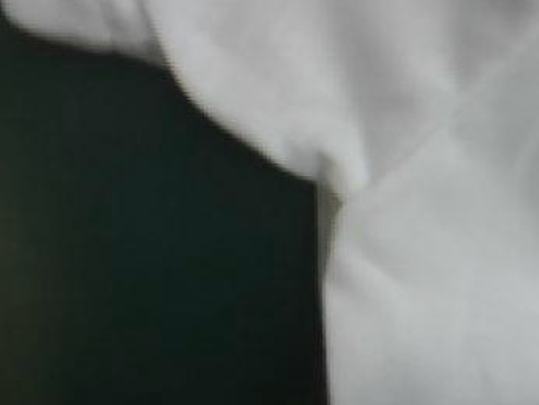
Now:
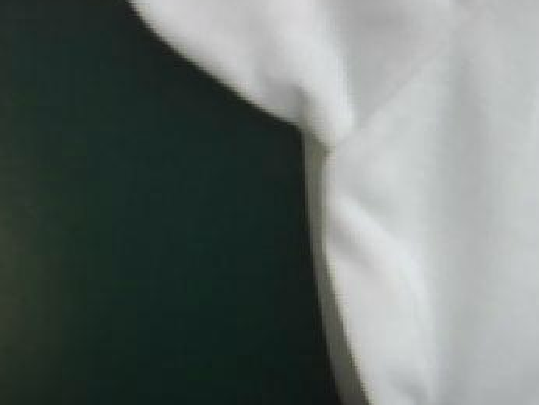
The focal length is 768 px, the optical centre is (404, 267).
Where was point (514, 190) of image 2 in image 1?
[501, 264]
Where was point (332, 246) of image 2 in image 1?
[342, 310]
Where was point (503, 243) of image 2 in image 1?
[491, 310]
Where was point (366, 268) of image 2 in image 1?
[371, 329]
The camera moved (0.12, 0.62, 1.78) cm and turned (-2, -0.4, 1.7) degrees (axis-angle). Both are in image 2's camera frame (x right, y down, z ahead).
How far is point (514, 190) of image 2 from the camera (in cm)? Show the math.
Match in image 1: (501, 264)
Lens distortion: small
Without the rotation = (501, 264) rotated by (2, 0.4, -1.7) degrees = (506, 234)
Disparity in y = 234 − 190 = 44 px
Pixels from centre = 234 − 267 = -33 px
Depth = (focal length × move down − pixels from centre × move ahead) / disparity = (768 × 0.62 − (-33) × 1.78) / 44 = (476.16 − (-58.74)) / 44 = 534.9 / 44 = 12.2 cm
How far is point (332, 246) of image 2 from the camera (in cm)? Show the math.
Match in image 1: (342, 310)
Lens distortion: small
Without the rotation = (342, 310) rotated by (2, 0.4, -1.7) degrees = (348, 285)
Disparity in y = 285 − 246 = 39 px
Pixels from centre = 285 − 267 = 18 px
Depth = (focal length × move down − pixels from centre × move ahead) / disparity = (768 × 0.62 − 18 × 1.78) / 39 = (476.16 − 32.04) / 39 = 444.12 / 39 = 11.4 cm
